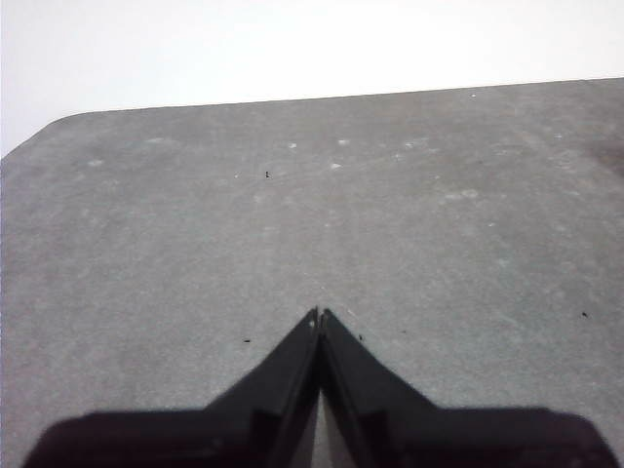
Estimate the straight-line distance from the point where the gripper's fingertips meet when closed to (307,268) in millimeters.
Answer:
199

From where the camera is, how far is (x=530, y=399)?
231mm

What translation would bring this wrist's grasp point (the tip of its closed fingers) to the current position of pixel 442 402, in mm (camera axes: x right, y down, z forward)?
(64, 60, 99)

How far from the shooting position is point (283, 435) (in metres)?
0.08

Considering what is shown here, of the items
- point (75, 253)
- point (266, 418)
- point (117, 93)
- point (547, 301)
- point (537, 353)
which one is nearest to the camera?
point (266, 418)

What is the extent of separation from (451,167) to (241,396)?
427mm

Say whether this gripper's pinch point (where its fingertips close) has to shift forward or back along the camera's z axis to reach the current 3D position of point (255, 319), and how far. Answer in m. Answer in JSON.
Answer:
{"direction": "forward", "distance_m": 0.156}

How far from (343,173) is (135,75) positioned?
1.313 feet

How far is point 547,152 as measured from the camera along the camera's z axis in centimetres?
48.6

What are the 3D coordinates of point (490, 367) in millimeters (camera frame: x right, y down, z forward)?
(96, 74, 249)

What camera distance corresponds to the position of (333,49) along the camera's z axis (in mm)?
665

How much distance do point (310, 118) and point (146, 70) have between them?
0.26 metres

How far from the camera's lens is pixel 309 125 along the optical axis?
599mm

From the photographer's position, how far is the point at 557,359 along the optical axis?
0.827ft

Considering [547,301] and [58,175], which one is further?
[58,175]

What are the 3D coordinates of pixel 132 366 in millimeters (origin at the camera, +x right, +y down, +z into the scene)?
(-109, 77, 260)

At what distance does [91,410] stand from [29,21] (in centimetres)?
61.8

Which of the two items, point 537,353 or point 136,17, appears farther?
point 136,17

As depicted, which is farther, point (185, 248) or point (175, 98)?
point (175, 98)

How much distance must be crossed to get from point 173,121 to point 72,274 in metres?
0.36

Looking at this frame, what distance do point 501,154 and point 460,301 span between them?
0.847 ft

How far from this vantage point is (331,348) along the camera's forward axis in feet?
0.34

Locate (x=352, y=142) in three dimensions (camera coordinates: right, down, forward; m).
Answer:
(0.040, -0.112, 0.540)

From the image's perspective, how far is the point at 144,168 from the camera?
19.75 inches

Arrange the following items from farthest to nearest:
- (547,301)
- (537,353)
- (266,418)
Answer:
1. (547,301)
2. (537,353)
3. (266,418)

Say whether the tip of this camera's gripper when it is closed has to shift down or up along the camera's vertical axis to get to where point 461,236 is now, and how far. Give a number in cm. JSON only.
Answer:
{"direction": "up", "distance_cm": 2.5}

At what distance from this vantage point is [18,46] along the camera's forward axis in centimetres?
63.4
